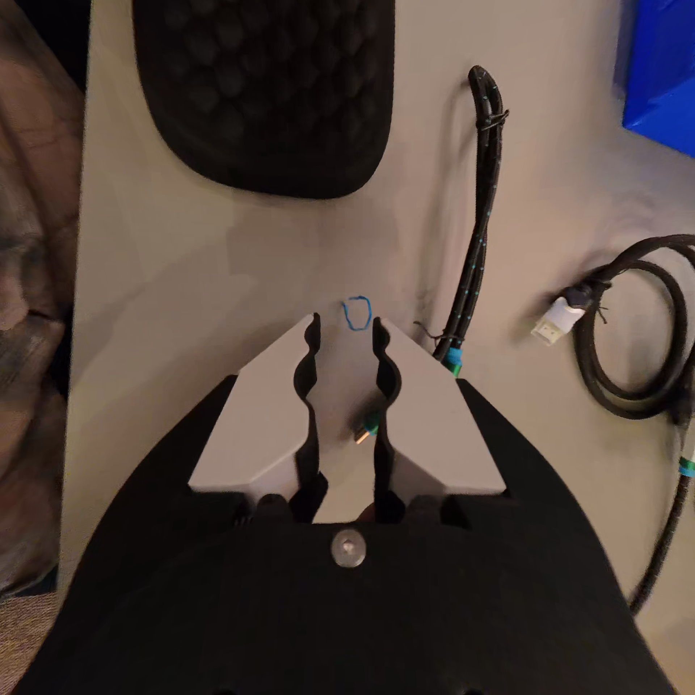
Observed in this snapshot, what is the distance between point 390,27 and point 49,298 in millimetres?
232

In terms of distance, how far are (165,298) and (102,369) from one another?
4.6 centimetres

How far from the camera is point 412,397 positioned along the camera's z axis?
8.6 cm

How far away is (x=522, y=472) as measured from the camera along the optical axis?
66 millimetres

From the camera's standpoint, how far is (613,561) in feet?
0.816

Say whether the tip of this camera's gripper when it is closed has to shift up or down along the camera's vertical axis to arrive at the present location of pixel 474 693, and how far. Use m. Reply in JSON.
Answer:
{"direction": "down", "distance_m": 0.058}

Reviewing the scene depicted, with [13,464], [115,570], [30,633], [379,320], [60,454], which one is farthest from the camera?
[30,633]

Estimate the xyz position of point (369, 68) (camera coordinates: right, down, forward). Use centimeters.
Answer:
(1.2, -14.9, 15.6)

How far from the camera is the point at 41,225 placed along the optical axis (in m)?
0.154

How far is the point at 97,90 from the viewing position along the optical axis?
13.8 centimetres

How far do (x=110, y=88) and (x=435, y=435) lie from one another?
0.689ft

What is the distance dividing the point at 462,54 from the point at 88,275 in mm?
258

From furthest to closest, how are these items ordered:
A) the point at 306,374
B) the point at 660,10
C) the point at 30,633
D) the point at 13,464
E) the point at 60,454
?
1. the point at 30,633
2. the point at 660,10
3. the point at 60,454
4. the point at 13,464
5. the point at 306,374

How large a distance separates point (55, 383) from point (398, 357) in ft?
0.596

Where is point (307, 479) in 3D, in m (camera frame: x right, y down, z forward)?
(-0.011, 0.035, 0.078)

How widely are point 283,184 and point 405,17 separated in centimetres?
13.7

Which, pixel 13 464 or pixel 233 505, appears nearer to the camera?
pixel 233 505

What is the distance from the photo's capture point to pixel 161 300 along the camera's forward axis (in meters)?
0.149

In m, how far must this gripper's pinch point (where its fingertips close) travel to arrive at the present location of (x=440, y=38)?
0.193

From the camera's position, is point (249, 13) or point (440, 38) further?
point (440, 38)

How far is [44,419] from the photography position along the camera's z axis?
15.4 cm

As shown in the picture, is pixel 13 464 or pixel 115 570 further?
pixel 13 464

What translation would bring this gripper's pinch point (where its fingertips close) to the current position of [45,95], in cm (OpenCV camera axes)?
(-16.4, -12.2, 0.6)

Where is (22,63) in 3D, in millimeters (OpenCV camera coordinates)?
(-170, -149, 153)

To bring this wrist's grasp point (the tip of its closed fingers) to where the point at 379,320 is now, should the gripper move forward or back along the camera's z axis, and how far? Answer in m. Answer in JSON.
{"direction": "back", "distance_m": 0.024}

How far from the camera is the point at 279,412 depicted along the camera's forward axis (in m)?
0.080

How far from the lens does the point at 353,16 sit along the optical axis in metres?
0.152
